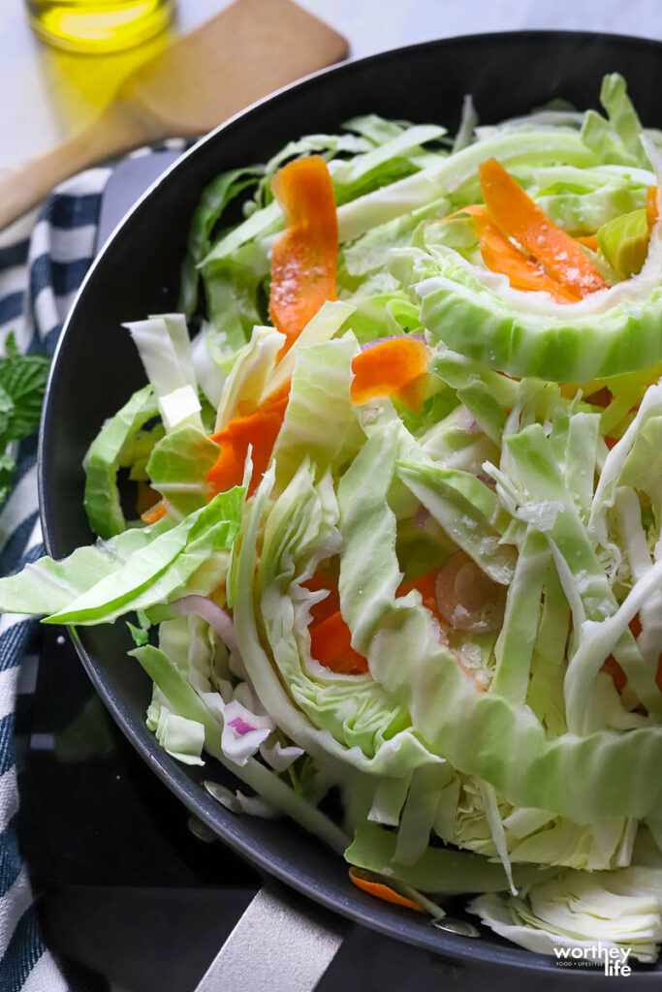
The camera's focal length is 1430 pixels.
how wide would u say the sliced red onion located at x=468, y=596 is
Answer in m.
0.025m
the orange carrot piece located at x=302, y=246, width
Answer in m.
0.023m
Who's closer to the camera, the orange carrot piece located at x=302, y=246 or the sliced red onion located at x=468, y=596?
The sliced red onion
